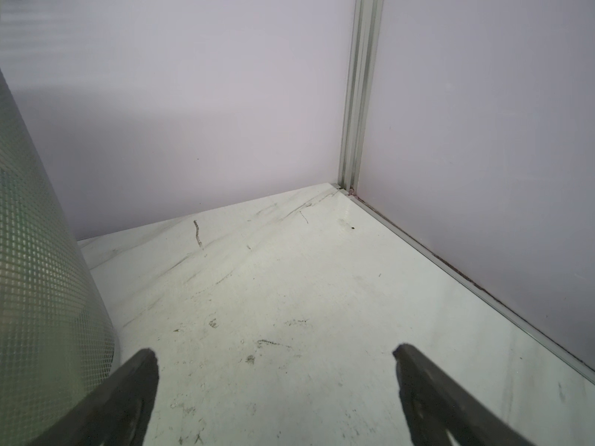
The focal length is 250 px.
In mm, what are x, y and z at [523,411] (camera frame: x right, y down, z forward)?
(172, 136, 216)

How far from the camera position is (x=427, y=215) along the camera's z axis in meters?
0.43

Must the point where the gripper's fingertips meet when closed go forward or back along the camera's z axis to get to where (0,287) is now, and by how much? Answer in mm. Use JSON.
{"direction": "forward", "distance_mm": 21}

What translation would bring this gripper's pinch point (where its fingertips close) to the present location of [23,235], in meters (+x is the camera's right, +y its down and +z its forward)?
(-0.146, -0.041, 0.033)

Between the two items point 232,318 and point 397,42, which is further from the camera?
point 397,42

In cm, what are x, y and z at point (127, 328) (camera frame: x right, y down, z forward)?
(-17.9, 10.4, 24.9)

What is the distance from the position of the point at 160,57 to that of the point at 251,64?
0.13m

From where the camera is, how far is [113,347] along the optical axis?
22.2 cm

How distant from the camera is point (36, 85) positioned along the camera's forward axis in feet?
0.90

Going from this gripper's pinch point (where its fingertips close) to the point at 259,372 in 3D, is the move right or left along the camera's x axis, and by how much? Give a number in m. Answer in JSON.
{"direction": "left", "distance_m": 0.024}

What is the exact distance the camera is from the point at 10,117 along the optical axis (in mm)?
128

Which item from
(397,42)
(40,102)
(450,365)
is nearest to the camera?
(450,365)

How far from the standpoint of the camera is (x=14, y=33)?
0.25 meters

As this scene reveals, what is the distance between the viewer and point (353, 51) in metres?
0.44

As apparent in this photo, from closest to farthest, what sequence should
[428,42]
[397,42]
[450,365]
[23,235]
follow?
1. [23,235]
2. [450,365]
3. [428,42]
4. [397,42]

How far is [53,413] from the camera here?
14.8 centimetres

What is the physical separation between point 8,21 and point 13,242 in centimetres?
30.1

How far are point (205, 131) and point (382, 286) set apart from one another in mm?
338

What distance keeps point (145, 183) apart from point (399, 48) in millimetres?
447

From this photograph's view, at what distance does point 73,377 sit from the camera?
6.42 inches

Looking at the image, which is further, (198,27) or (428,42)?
(428,42)

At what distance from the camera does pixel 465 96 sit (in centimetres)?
33.5

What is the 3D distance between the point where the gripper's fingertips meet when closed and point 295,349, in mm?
162

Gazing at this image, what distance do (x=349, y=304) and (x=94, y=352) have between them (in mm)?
240

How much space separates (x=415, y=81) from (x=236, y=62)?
27.0cm

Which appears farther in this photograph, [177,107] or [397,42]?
[397,42]

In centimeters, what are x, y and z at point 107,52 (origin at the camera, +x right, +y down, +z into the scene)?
(-24.5, -20.6, 29.3)
